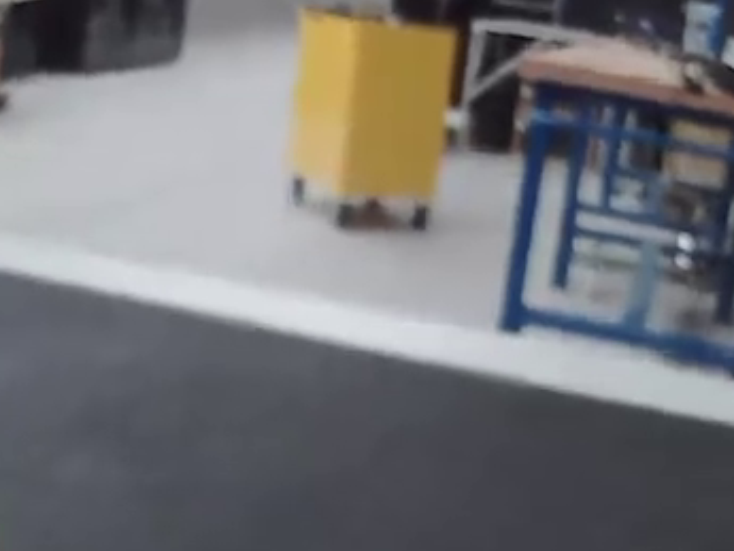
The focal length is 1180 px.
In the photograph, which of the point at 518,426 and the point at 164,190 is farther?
the point at 164,190

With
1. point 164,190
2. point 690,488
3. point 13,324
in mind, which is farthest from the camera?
point 164,190

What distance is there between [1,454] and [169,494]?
123mm

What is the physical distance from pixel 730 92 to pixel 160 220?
2.573 m

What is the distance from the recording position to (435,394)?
950 millimetres

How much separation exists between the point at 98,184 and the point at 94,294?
14.209 feet

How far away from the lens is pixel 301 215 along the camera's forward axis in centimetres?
523.4

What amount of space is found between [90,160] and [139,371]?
16.758 feet

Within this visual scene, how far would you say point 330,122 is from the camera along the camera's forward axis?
5228 millimetres

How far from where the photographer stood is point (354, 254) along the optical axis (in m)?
4.708

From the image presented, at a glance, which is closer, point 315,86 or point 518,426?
point 518,426

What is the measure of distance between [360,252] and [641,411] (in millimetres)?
3767

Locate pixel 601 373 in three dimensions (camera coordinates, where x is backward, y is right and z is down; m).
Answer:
(-1.064, 0.215, 0.089)

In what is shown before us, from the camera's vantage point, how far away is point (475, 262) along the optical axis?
4.821 metres

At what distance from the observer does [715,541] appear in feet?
2.415

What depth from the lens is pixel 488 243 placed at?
517.4 centimetres

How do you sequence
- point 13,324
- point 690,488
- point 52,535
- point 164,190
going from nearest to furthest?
point 52,535 → point 690,488 → point 13,324 → point 164,190

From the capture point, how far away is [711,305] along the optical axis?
15.222 feet

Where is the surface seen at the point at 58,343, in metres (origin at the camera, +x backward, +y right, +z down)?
(-0.967, -0.262, 0.056)

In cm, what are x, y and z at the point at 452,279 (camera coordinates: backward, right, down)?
(-449.4, 32.4, 1.6)

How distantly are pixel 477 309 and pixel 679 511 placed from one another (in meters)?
3.370

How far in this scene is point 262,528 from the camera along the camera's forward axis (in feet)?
2.255

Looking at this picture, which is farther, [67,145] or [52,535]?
[67,145]
